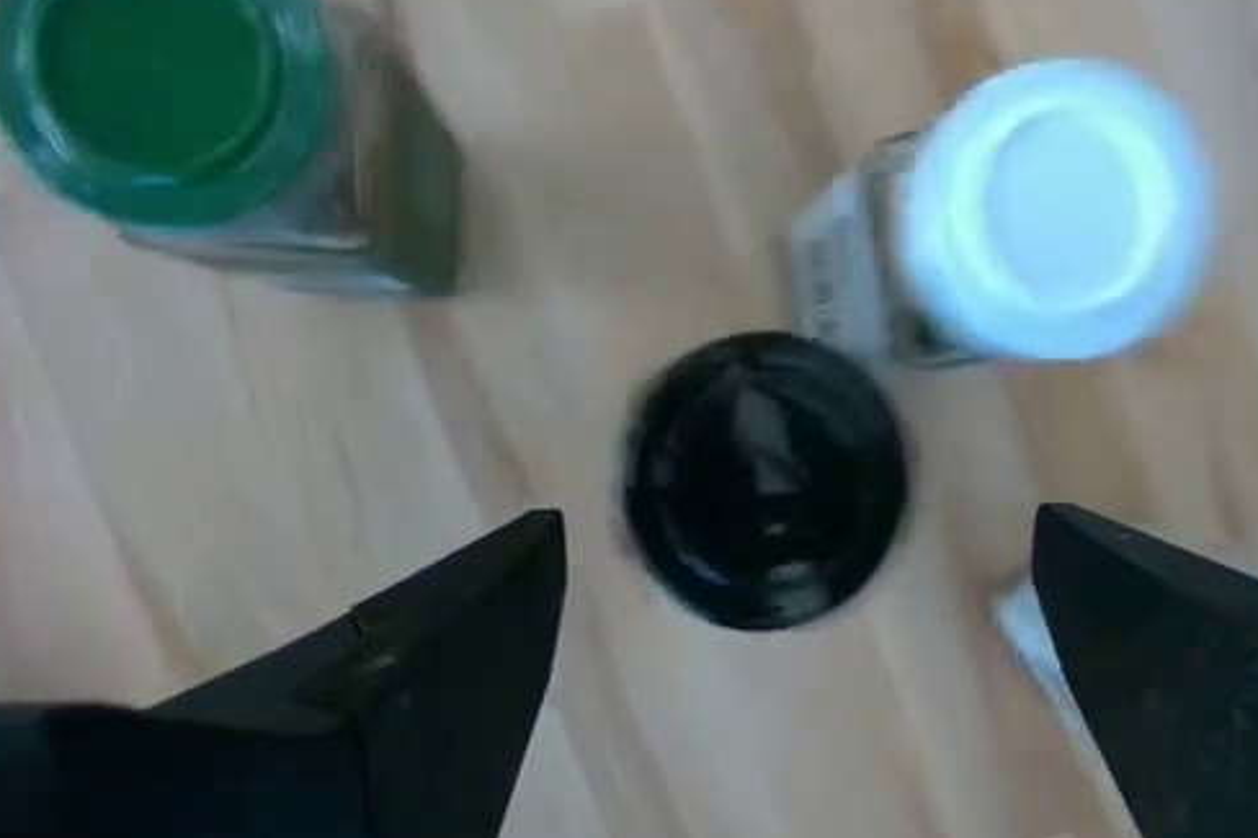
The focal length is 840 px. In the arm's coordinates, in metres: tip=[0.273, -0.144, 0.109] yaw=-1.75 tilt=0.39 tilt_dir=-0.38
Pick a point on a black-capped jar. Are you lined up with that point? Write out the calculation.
Black-capped jar: at (764, 478)
Spot straight below the gripper: (778, 531)
Error right in the picture ≈ -0.002 m
Error up in the picture ≈ 0.008 m
Picture right, in the arm's axes = (cos(yaw), sin(yaw)) = (cos(-1.75), sin(-1.75)) = (-0.178, -0.984)
Picture up, in the arm's axes = (-sin(yaw), cos(yaw)) = (0.984, -0.178)
Move = error right · picture right + error up · picture up = -0.002 · (-0.178, -0.984) + 0.008 · (0.984, -0.178) = (0.008, 0.001) m
New position = tip + move = (0.273, -0.144) + (0.008, 0.001) = (0.281, -0.143) m
Distance to move = √(0.008² + 0.001²) = 0.008 m
Lined up (within 0.02 m)? 0.008 < 0.02, so yes
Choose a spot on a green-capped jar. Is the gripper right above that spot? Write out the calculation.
Green-capped jar: at (155, 68)
Spot straight below the gripper: (778, 531)
Error right in the picture ≈ -0.083 m
Error up in the picture ≈ 0.062 m
Picture right, in the arm's axes = (cos(yaw), sin(yaw)) = (cos(-1.75), sin(-1.75)) = (-0.178, -0.984)
Picture up, in the arm's axes = (-sin(yaw), cos(yaw)) = (0.984, -0.178)
Move = error right · picture right + error up · picture up = -0.083 · (-0.178, -0.984) + 0.062 · (0.984, -0.178) = (0.076, 0.071) m
New position = tip + move = (0.273, -0.144) + (0.076, 0.071) = (0.349, -0.073) m
Distance to move = √(0.076² + 0.071²) = 0.104 m
Lined up (within 0.02 m)? 0.104 ≥ 0.02, so no
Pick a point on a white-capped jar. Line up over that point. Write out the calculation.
White-capped jar: at (1050, 204)
Spot straight below the gripper: (778, 531)
Error right in the picture ≈ 0.040 m
Error up in the picture ≈ 0.048 m
Picture right, in the arm's axes = (cos(yaw), sin(yaw)) = (cos(-1.75), sin(-1.75)) = (-0.178, -0.984)
Picture up, in the arm's axes = (-sin(yaw), cos(yaw)) = (0.984, -0.178)
Move = error right · picture right + error up · picture up = 0.040 · (-0.178, -0.984) + 0.048 · (0.984, -0.178) = (0.040, -0.048) m
New position = tip + move = (0.273, -0.144) + (0.040, -0.048) = (0.313, -0.192) m
Distance to move = √(0.040² + (-0.048)²) = 0.062 m
Already lined up (within 0.02 m)? 0.062 ≥ 0.02, so no
